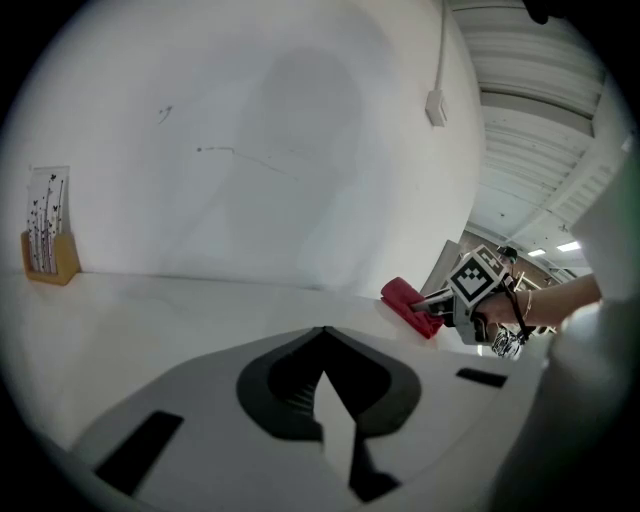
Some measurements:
**Determine the distance from the cloth at (407, 302) to the spot at (452, 322).
A: 399 millimeters
B: 257 millimeters
C: 166 millimeters
D: 107 millimeters**
D

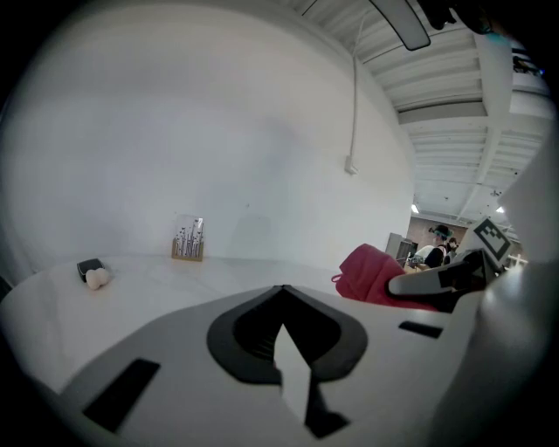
**Determine the distance from the cloth at (371, 272) to the spot at (268, 217).
A: 103 millimeters
B: 404 millimeters
C: 204 millimeters**
B

